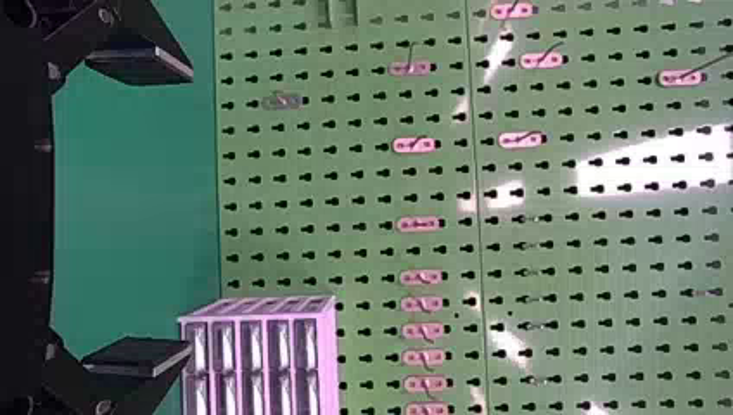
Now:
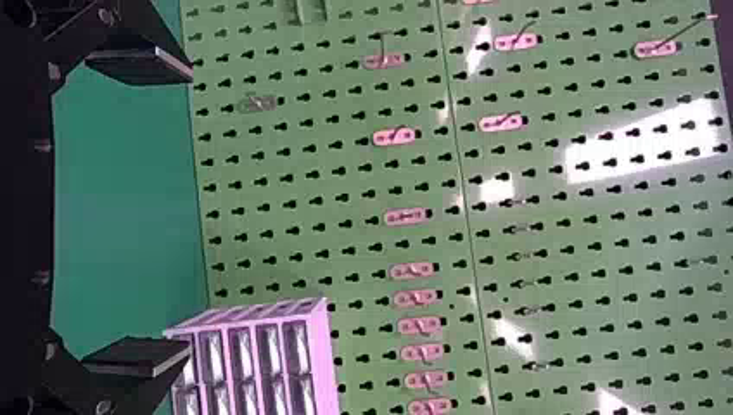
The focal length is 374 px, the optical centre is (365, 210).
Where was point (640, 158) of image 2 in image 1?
[655, 185]
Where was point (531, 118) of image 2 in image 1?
[550, 137]
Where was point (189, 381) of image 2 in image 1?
[200, 368]
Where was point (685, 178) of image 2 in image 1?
[697, 209]
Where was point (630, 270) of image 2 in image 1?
[635, 295]
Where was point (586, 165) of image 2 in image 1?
[601, 188]
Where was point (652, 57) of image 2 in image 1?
[676, 86]
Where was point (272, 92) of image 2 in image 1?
[297, 91]
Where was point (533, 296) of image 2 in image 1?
[537, 312]
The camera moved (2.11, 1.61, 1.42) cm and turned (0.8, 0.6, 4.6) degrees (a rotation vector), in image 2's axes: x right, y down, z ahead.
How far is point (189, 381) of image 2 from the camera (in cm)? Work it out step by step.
In image 1: (200, 368)
Lens distortion: small
Corrected for the turn = (200, 368) rotated by (-0.8, -0.6, -4.6) degrees = (208, 388)
Shift in x = 208 − 189 = 19 px
Pixels from centre = 208 − 365 = -157 px
Depth = (focal length × move right − pixels from centre × move ahead) / shift = (374 × 2.11 − (-157) × 1.42) / 19 = (789.14 − (-222.94)) / 19 = 1012.08 / 19 = 53.3 cm
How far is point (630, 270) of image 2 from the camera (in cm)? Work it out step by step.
In image 1: (635, 295)
Lens distortion: small
Corrected for the turn = (635, 295) rotated by (-0.8, -0.6, -4.6) degrees = (636, 278)
Shift in y = 278 − 270 = 8 px, too small to triangulate
Depth by eye ≈ 69.2 cm
